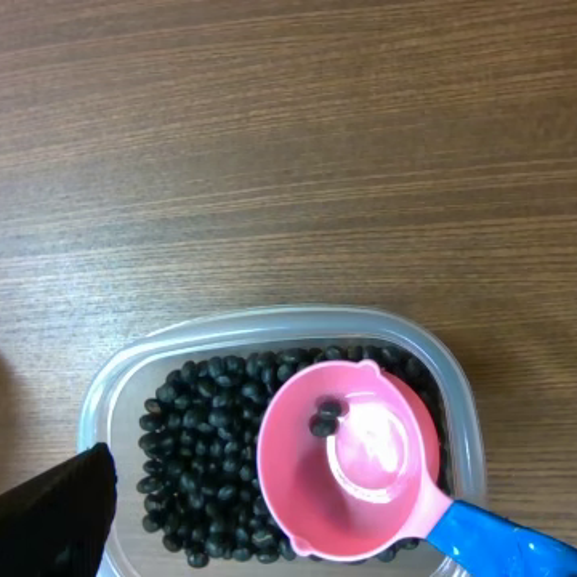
Input: Is the separation between the bowl @ (279, 327) and the tool tip below 6cm? Reply YES or NO.
Output: NO
Input: Quick one: is the handle @ (499, 550) leftward of the tool tip? Reply YES or NO.
Output: NO
Input: Compute the x-y correction (gripper frame, no approach) needed to point the gripper at the scoop @ (353, 496). Reply in plain English.
Output: You'd go 0.7cm to the left and 9.6cm down.
Input: In the tool frame, where vertically is the handle @ (499, 550) compared with the gripper's line of pointing? Reply in plain English.
Output: A correction of 7.6cm down.
